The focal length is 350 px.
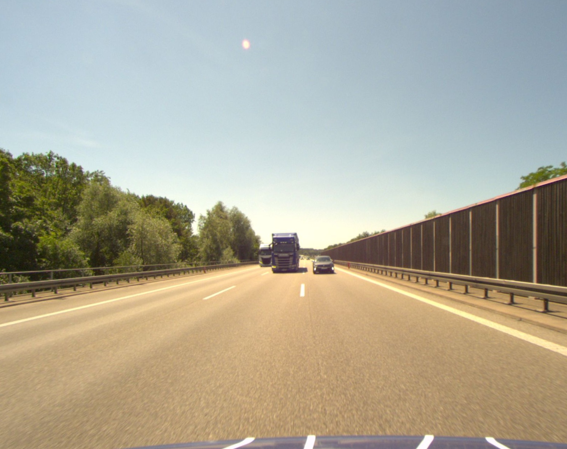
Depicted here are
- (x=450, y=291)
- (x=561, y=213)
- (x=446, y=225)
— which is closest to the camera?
(x=561, y=213)

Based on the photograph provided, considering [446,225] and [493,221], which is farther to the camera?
[446,225]

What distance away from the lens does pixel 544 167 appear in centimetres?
4703

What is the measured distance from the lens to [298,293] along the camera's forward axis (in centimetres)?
1507

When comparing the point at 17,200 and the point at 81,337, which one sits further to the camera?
the point at 17,200

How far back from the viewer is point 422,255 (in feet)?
63.0

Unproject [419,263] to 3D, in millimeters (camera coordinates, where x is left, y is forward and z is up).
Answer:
(-8108, 19821, -2336)

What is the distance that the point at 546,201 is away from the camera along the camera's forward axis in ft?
29.9

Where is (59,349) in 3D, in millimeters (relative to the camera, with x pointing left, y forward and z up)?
(4353, 6971, -2469)

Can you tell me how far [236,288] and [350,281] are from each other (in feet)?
22.2

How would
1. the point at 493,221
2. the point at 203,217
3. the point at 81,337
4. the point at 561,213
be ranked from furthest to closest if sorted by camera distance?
the point at 203,217 > the point at 493,221 > the point at 561,213 > the point at 81,337

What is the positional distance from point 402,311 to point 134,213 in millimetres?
37254

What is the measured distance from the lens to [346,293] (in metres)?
14.4

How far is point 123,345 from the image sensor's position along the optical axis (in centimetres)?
701

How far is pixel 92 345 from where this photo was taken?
7067mm

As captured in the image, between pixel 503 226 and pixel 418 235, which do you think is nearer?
pixel 503 226

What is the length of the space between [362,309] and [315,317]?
1.89 meters

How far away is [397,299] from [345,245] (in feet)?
152

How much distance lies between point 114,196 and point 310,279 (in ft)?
96.4

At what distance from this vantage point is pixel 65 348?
6978 mm

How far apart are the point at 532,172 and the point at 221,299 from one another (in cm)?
5328

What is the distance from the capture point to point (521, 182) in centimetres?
5184

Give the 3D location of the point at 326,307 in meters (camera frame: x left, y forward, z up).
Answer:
(-1.42, 10.85, -2.68)
